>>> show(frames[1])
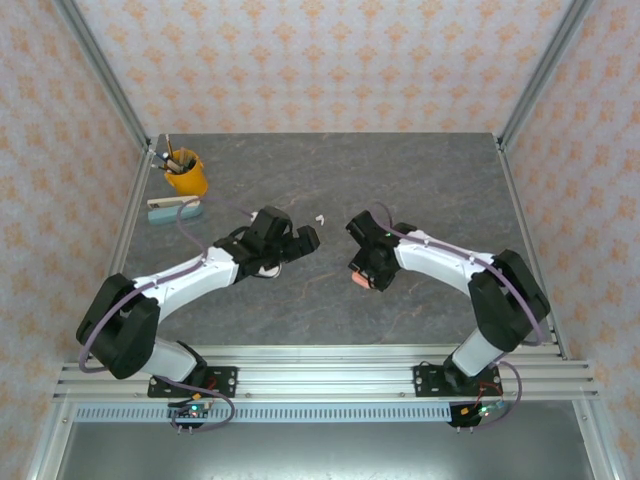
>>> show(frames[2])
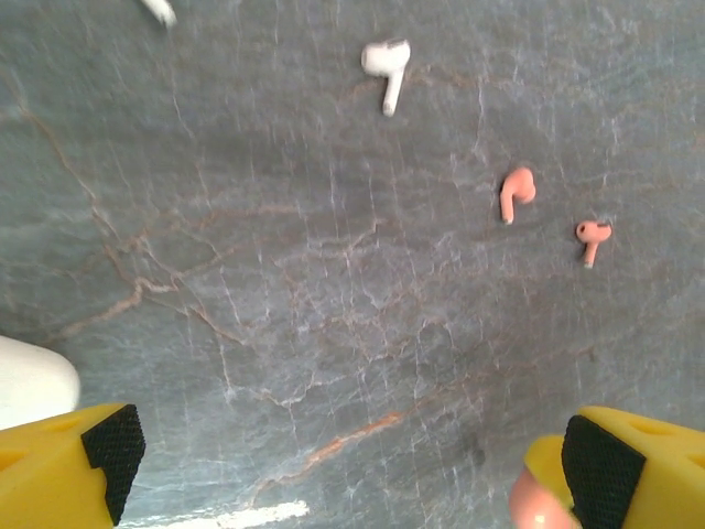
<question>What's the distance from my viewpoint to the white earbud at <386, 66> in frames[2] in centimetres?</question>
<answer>About 20.0 centimetres.</answer>
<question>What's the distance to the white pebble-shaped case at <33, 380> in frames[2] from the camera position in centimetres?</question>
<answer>Looks like 12.4 centimetres.</answer>
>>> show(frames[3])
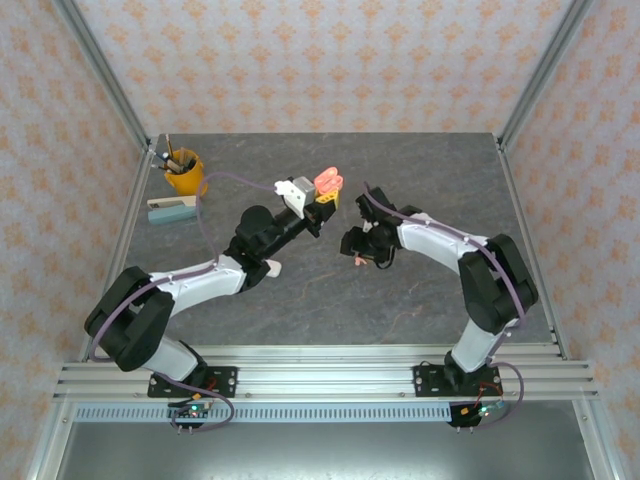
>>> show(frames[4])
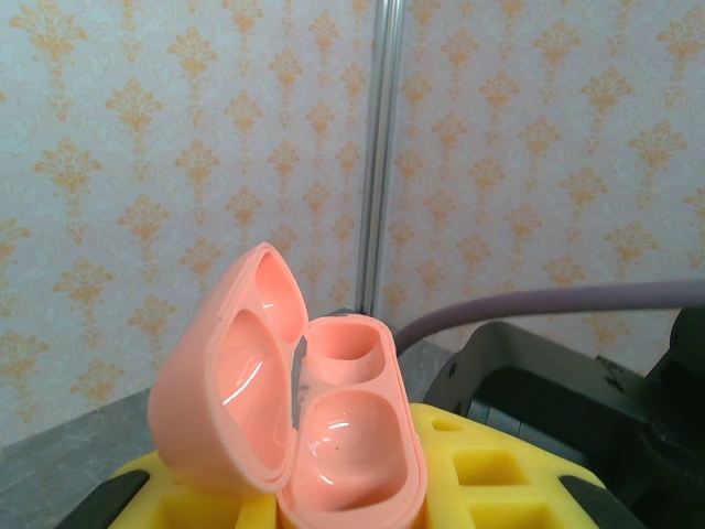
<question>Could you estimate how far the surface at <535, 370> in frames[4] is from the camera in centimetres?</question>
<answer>Around 13.5 centimetres.</answer>
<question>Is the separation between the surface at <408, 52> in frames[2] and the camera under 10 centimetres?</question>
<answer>no</answer>
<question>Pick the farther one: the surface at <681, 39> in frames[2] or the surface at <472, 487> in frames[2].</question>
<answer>The surface at <681, 39> in frames[2], by depth.</answer>
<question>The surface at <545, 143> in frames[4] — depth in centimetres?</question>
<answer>Close to 60.5 centimetres.</answer>
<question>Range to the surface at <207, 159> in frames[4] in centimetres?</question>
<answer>54.6 centimetres.</answer>
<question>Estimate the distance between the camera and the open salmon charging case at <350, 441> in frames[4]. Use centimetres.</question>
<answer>Approximately 7.1 centimetres.</answer>
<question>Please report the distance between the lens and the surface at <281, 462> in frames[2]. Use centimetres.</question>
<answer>Its depth is about 18.3 centimetres.</answer>
